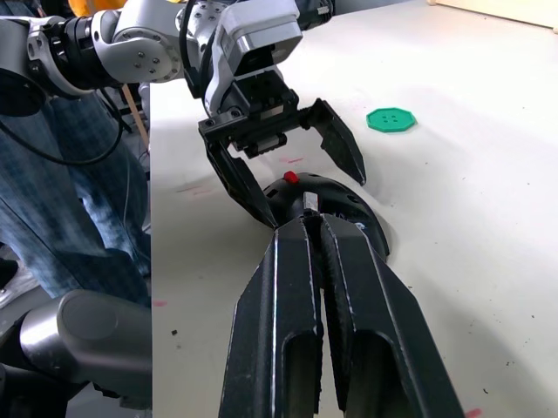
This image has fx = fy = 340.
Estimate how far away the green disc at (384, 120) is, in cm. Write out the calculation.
Actual size ≈ 4.8 cm
Opposite edges: (366, 120), (415, 120)
Size in the image = 415 - 366 = 49 px
Distance from the camera = focal length · actual size / size in the image = 340 · 4.8 / 49 = 33.3 cm
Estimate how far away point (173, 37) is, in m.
0.27
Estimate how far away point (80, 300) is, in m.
0.35
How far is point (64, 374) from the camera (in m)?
0.32
